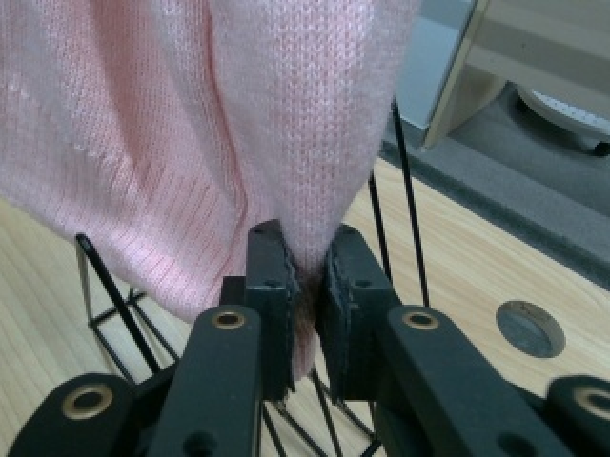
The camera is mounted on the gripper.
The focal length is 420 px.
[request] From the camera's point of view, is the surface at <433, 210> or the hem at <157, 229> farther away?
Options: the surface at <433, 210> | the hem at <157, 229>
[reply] the surface at <433, 210>
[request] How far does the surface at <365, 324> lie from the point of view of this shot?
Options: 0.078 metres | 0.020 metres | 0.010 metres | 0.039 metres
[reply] 0.078 metres
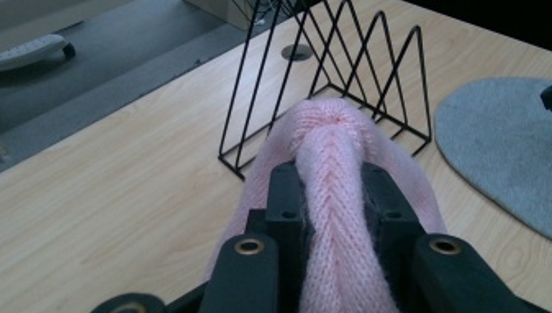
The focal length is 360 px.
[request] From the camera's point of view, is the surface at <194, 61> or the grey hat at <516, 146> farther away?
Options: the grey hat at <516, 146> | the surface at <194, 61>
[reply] the surface at <194, 61>
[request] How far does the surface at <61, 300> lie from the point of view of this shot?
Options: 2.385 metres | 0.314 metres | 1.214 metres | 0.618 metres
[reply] 0.314 metres
